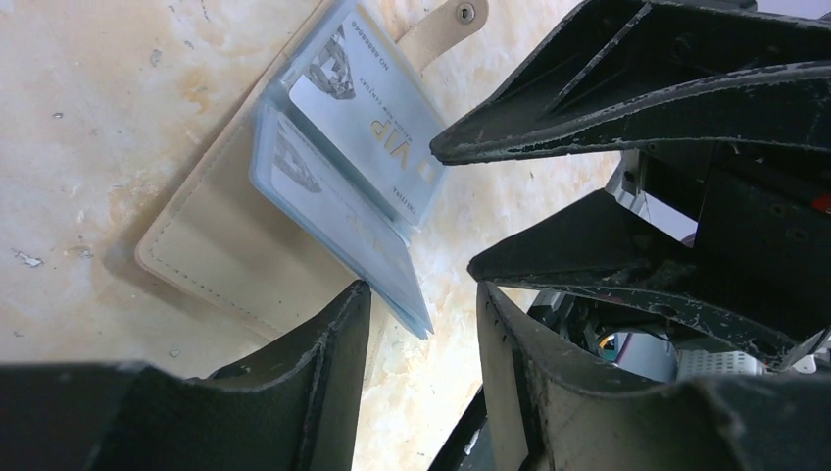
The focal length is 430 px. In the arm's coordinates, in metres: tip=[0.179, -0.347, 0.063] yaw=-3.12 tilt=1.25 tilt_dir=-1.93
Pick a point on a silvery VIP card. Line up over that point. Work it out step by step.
Silvery VIP card: at (356, 93)
Spot straight below the gripper: (399, 292)
Offset right in the image ≈ -0.008 m
Offset up in the image ≈ 0.084 m
Image right, in the arm's axes = (cos(yaw), sin(yaw)) = (cos(-3.12), sin(-3.12)) = (-1.000, -0.022)
Image up, in the arm's axes = (-sin(yaw), cos(yaw)) = (0.022, -1.000)
Move = offset right × image right + offset up × image up = -0.008 × (-1.000, -0.022) + 0.084 × (0.022, -1.000) = (0.010, -0.084) m
Target = tip + move = (0.179, -0.347) + (0.010, -0.084) = (0.189, -0.431) m
Length of the move = √(0.010² + (-0.084)²) = 0.085 m
Lined up already (within 0.02 m)? 0.085 ≥ 0.02, so no
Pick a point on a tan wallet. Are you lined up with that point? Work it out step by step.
Tan wallet: at (223, 245)
Spot straight below the gripper: (399, 292)
Offset right in the image ≈ -0.049 m
Offset up in the image ≈ 0.015 m
Image right, in the arm's axes = (cos(yaw), sin(yaw)) = (cos(-3.12), sin(-3.12)) = (-1.000, -0.022)
Image up, in the arm's axes = (-sin(yaw), cos(yaw)) = (0.022, -1.000)
Move = offset right × image right + offset up × image up = -0.049 × (-1.000, -0.022) + 0.015 × (0.022, -1.000) = (0.049, -0.014) m
Target = tip + move = (0.179, -0.347) + (0.049, -0.014) = (0.228, -0.361) m
Length of the move = √(0.049² + (-0.014)²) = 0.051 m
Lined up (within 0.02 m)? 0.051 ≥ 0.02, so no
